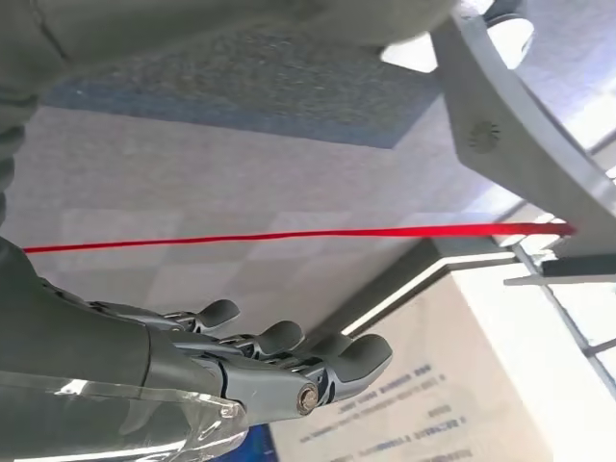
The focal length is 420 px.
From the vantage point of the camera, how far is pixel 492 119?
1.205 meters

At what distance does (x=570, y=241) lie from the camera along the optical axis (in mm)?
1020

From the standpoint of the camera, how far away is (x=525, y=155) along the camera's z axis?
1125mm

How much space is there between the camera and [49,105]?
1.284 meters
